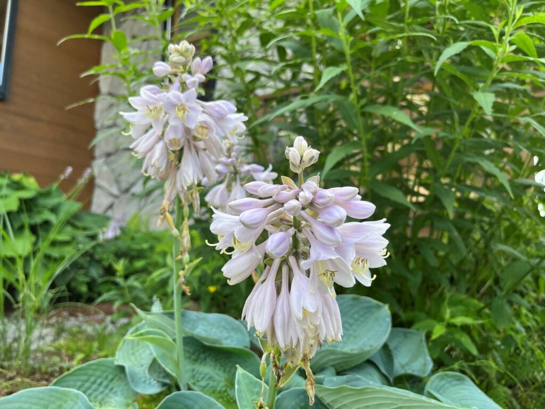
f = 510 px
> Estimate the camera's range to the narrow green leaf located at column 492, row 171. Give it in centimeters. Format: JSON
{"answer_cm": 57.2}
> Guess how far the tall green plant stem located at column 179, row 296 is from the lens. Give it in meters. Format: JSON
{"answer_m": 0.541}
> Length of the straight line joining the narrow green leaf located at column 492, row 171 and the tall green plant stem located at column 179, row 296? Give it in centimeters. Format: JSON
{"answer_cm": 37.6}
